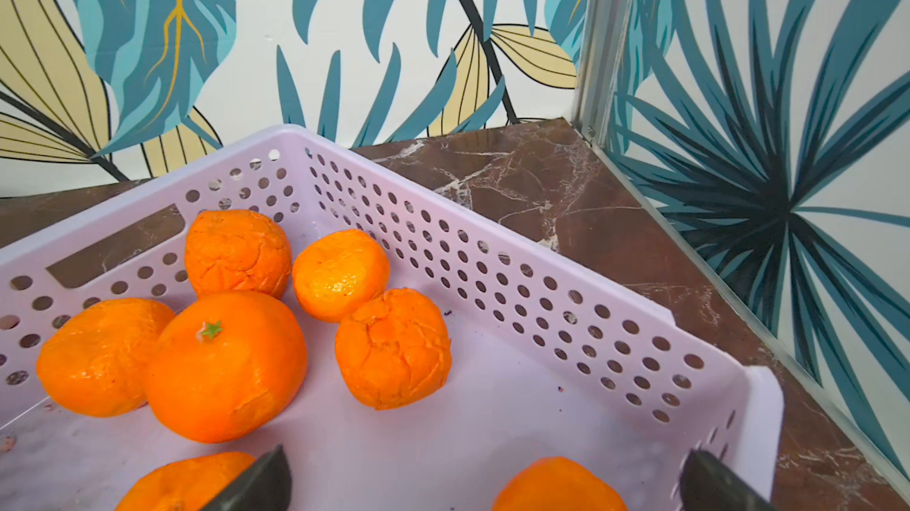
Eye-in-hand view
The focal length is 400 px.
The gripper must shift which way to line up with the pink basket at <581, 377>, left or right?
Right.
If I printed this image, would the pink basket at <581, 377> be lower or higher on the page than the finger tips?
In the image, the pink basket at <581, 377> appears higher than the finger tips.
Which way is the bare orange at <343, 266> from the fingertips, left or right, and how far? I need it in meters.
For the bare orange at <343, 266>: 0.090 m to the left.
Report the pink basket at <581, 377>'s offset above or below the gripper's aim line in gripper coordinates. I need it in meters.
The up/down offset of the pink basket at <581, 377> from the tool axis, in the gripper frame, is 0.083 m down.
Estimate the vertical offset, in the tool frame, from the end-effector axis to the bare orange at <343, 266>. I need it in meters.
The up/down move of the end effector in its own frame that lines it up with the bare orange at <343, 266> is 0.038 m down.
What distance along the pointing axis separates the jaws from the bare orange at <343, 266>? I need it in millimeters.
158 mm forward.
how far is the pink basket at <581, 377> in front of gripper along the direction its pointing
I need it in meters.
It's 0.115 m.
